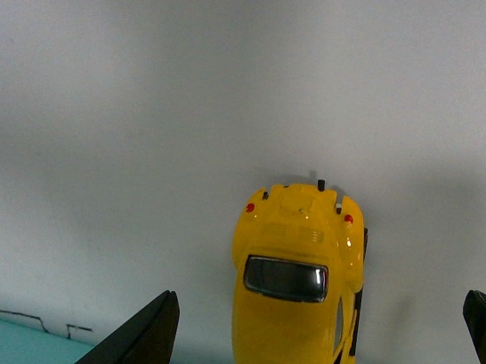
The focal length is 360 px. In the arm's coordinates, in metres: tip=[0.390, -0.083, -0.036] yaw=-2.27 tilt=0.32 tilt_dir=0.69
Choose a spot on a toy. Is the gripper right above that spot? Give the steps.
Toy: pixel (296, 312)
Spot straight below the gripper: (314, 293)
Gap right in the image ~ -0.003 m
Gap up in the image ~ 0.000 m
Image right, in the arm's axes = (cos(yaw), sin(yaw)) = (cos(-2.27), sin(-2.27)) = (-0.644, -0.765)
Image up, in the arm's axes = (-sin(yaw), cos(yaw)) = (0.765, -0.644)
Move = gap right * image right + gap up * image up = -0.003 * (-0.644, -0.765) + 0.000 * (0.765, -0.644) = (0.002, 0.002) m
Goal = tip + move = (0.390, -0.083) + (0.002, 0.002) = (0.392, -0.081) m
Length of the move = sqrt(0.002**2 + 0.002**2) = 0.003 m
Lined up (within 0.02 m)? 0.003 < 0.02, so yes
